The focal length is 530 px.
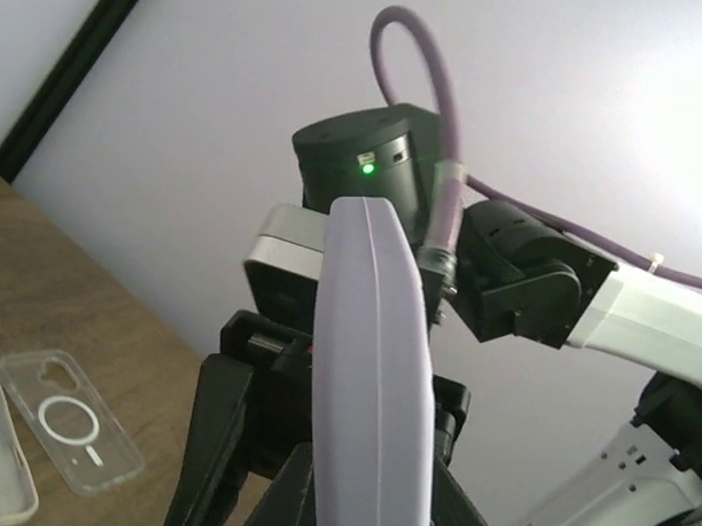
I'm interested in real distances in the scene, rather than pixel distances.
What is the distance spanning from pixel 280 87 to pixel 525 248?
0.562m

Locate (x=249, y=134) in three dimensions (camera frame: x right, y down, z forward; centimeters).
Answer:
(-14.3, -18.1, 75.0)

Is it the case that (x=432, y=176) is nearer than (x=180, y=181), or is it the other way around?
(x=432, y=176)

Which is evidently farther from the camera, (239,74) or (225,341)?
(239,74)

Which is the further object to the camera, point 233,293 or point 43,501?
point 233,293

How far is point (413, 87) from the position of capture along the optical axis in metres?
0.697

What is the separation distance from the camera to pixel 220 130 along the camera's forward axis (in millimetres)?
755

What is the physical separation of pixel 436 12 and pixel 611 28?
0.219m

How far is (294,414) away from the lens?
0.202 meters

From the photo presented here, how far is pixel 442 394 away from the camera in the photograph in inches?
7.97

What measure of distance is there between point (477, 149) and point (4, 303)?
0.578m

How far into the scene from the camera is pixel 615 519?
0.391 meters

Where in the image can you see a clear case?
[67,420]

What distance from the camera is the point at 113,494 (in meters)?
0.442

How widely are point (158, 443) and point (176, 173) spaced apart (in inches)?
15.71

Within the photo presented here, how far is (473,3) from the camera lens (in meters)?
0.678

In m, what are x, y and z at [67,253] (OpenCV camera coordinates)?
(-0.375, -0.012, 0.697)

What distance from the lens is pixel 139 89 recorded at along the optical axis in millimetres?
765
